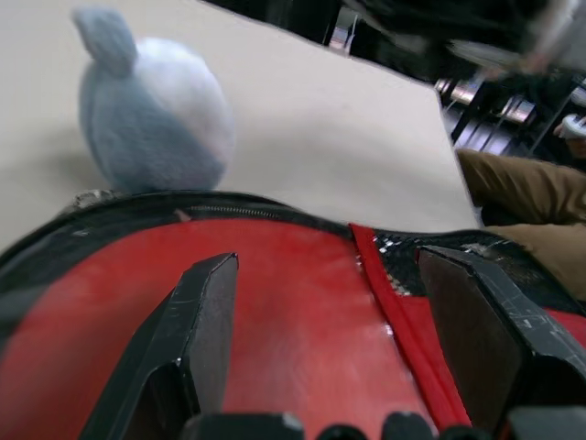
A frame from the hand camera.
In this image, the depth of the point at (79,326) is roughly 117 mm.
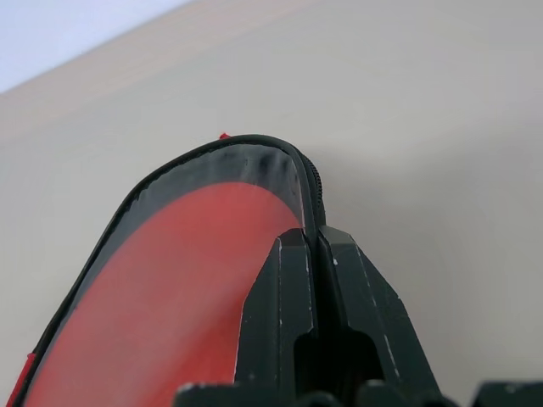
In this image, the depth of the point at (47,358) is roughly 172 mm.
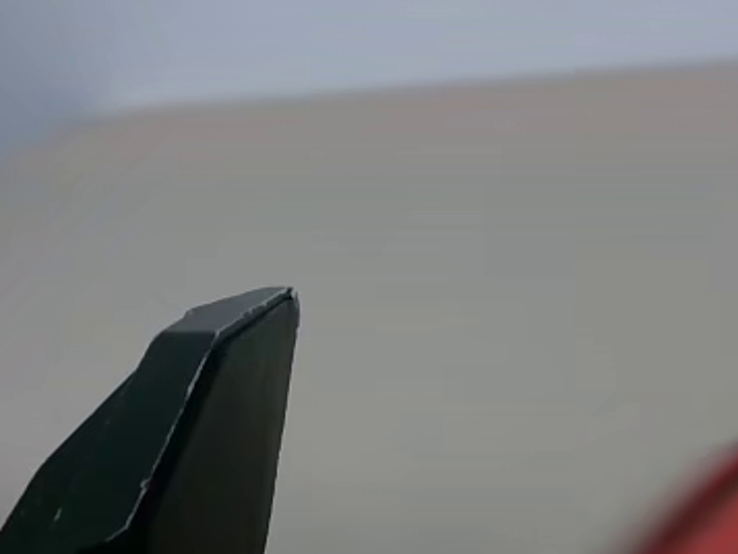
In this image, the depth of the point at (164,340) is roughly 78 mm.
